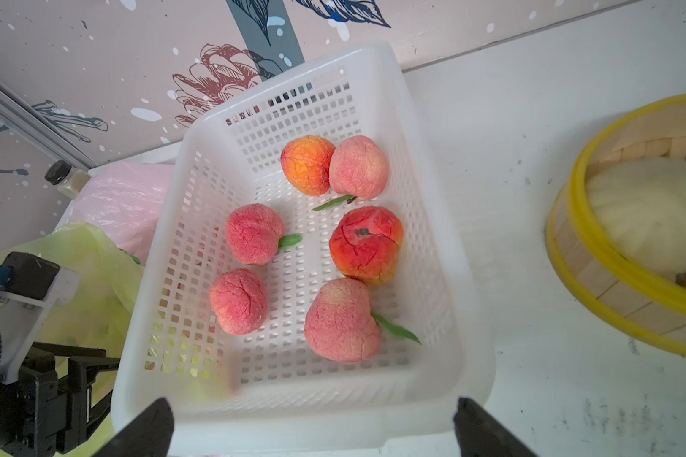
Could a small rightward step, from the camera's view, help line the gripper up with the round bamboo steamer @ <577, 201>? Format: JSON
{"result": "yes"}
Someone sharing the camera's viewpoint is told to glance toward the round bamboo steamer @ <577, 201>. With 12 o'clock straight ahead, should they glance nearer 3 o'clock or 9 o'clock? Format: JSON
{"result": "3 o'clock"}
